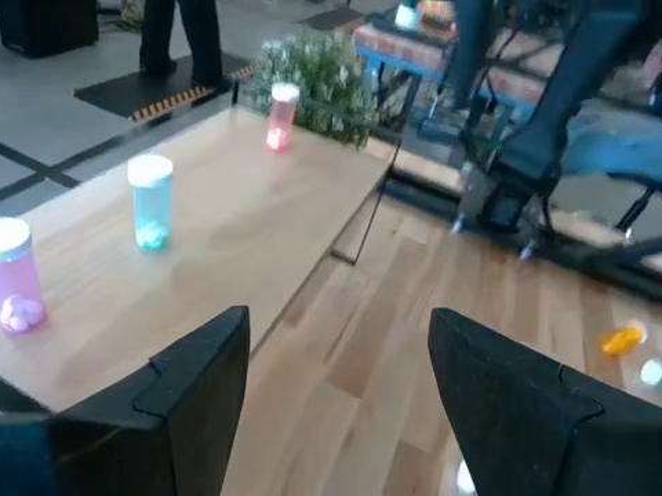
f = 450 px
1. Would a stick that only spans the distance from the camera to the pink bottle located at (x=8, y=276) be long enough to touch the salmon-red bottle located at (x=279, y=116) from the camera?
no
2. From this camera angle, which side of the pale green bottle located at (x=151, y=203) should you avoid searching to find the salmon-red bottle located at (x=279, y=116): left or right?
left
3. False or true: from the camera, it is false that the pale green bottle located at (x=151, y=203) is right of the pink bottle located at (x=8, y=276)?
false
4. If you sort the pink bottle located at (x=8, y=276) and the salmon-red bottle located at (x=279, y=116) by negative x ascending, which is at index 0, the salmon-red bottle located at (x=279, y=116) or the pink bottle located at (x=8, y=276)?
the salmon-red bottle
